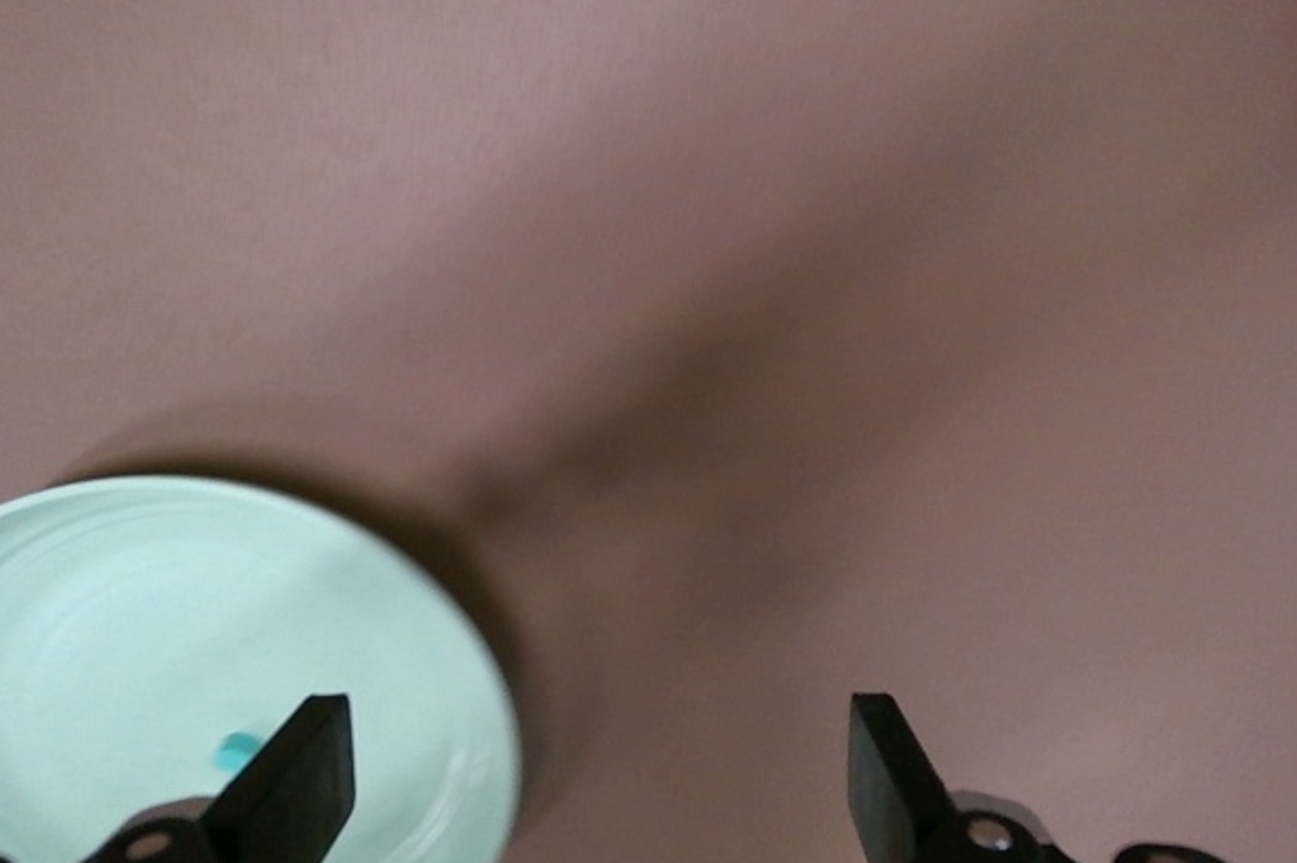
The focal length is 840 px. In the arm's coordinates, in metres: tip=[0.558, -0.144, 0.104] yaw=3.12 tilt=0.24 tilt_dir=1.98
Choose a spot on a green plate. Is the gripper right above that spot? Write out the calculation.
Green plate: pixel (146, 621)
Going straight down, the gripper lands at: (588, 483)
Error right in the picture ≈ -0.139 m
Error up in the picture ≈ -0.034 m
Picture right, in the arm's axes = (cos(yaw), sin(yaw)) = (cos(3.12), sin(3.12)) = (-1.000, 0.022)
Picture up, in the arm's axes = (-sin(yaw), cos(yaw)) = (-0.022, -1.000)
Move = error right × picture right + error up × picture up = -0.139 × (-1.000, 0.022) + (-0.034) × (-0.022, -1.000) = (0.140, 0.031) m
Target = tip + move = (0.558, -0.144) + (0.140, 0.031) = (0.698, -0.113) m
Distance to move = √(0.140² + 0.031²) = 0.143 m
Lined up (within 0.02 m)? 0.143 ≥ 0.02, so no
